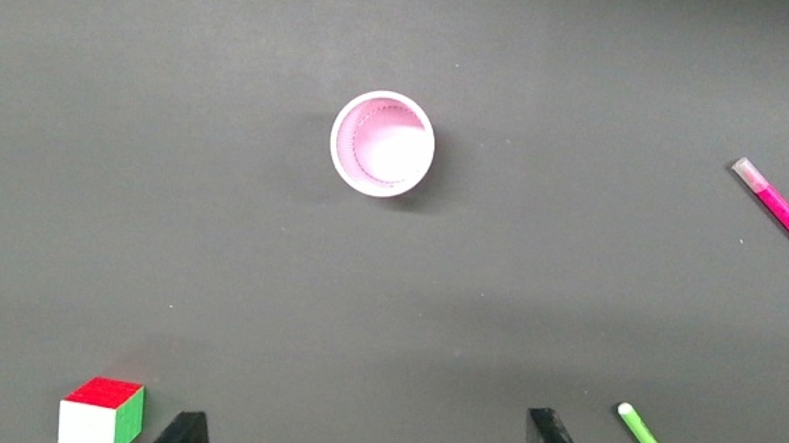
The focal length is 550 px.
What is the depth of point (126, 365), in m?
0.619
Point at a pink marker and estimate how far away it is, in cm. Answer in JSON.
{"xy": [781, 208], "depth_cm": 54.6}
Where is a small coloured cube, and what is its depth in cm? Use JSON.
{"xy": [100, 418], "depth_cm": 56.8}
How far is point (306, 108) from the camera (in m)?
0.562
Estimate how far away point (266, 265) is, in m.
0.591
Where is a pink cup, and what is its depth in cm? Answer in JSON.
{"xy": [383, 143], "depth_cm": 55.1}
